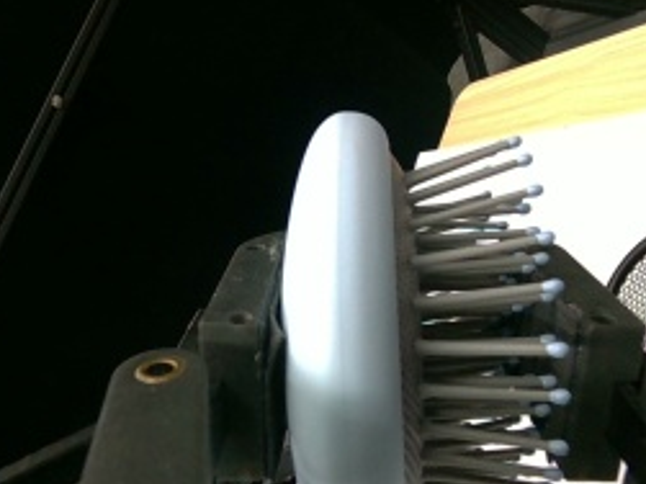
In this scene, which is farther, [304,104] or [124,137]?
[304,104]

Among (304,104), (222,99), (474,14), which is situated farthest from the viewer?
(474,14)

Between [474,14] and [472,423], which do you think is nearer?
[472,423]

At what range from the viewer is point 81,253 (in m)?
1.094

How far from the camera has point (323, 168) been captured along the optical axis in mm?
84

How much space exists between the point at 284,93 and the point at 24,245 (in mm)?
624

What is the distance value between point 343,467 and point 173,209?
1153mm

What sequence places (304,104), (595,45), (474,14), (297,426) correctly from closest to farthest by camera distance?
(297,426), (595,45), (304,104), (474,14)

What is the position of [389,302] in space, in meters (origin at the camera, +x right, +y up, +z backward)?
(0.009, -0.008, -0.075)

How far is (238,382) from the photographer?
0.247ft

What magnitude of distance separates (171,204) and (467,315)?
1.140 m

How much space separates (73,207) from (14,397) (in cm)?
37.0

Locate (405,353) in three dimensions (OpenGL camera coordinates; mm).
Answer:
(11, -15, -77)

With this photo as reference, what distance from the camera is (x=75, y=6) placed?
3.460ft

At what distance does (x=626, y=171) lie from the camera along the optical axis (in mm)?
375

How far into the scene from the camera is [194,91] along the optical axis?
117.8 centimetres

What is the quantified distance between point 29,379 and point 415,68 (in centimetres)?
115.0

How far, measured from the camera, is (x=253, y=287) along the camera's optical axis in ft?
0.283

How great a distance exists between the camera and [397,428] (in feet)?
0.236

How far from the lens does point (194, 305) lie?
121.5 cm

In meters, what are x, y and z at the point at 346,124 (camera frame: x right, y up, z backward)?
(0.004, 0.019, -0.089)

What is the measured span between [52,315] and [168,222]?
0.917 ft

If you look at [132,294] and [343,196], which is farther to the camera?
[132,294]
